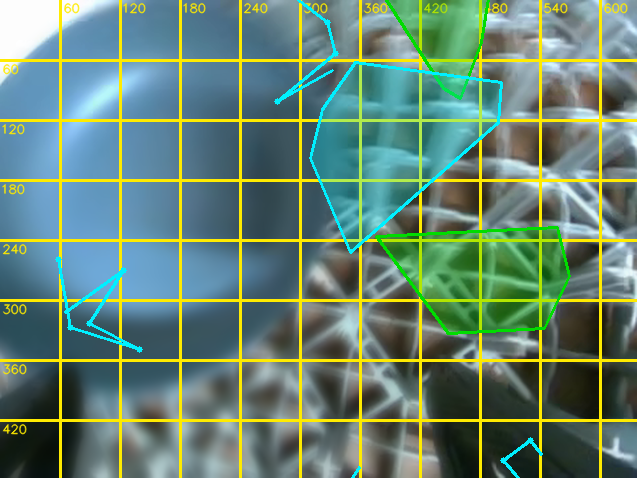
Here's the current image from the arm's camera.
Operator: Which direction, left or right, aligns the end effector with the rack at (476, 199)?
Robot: Right
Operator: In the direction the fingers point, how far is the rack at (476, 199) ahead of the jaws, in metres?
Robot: 0.202 m
